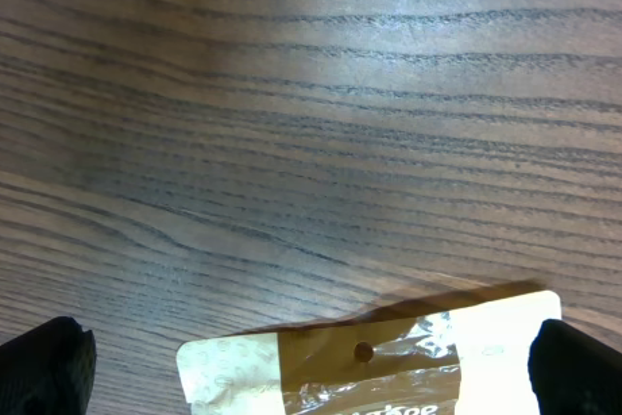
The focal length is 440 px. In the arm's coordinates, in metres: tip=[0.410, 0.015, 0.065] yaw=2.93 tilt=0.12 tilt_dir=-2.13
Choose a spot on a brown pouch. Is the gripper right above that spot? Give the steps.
Brown pouch: pixel (425, 372)
Going straight down, the gripper lands at: (286, 215)
Offset right in the image: about 0.055 m
Offset up in the image: about -0.061 m
Image right, in the arm's axes = (cos(yaw), sin(yaw)) = (cos(2.93), sin(2.93)) = (-0.978, 0.210)
Image up, in the arm's axes = (-sin(yaw), cos(yaw)) = (-0.210, -0.978)
Move = offset right * image right + offset up * image up = 0.055 * (-0.978, 0.210) + (-0.061) * (-0.210, -0.978) = (-0.041, 0.071) m
Goal = tip + move = (0.410, 0.015) + (-0.041, 0.071) = (0.369, 0.086) m
Distance to move = sqrt((-0.041)^2 + 0.071^2) = 0.082 m
Lined up (within 0.02 m)? 0.082 >= 0.02, so no
